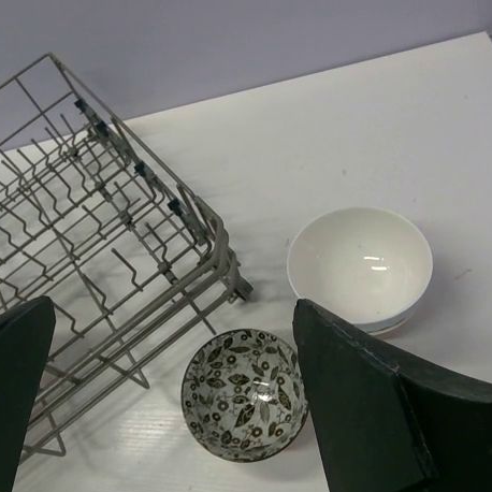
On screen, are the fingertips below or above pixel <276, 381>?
above
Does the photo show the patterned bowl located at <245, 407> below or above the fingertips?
below
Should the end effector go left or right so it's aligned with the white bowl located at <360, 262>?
right
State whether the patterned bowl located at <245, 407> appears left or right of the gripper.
right
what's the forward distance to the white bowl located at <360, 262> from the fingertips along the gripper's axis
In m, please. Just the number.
0.174
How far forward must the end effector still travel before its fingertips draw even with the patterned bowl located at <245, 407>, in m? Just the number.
0.070
